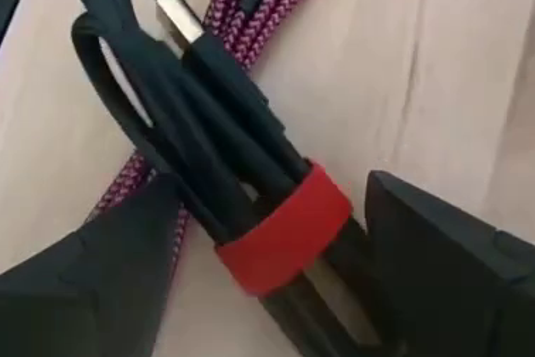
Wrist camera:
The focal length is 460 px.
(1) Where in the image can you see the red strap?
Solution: 286,234
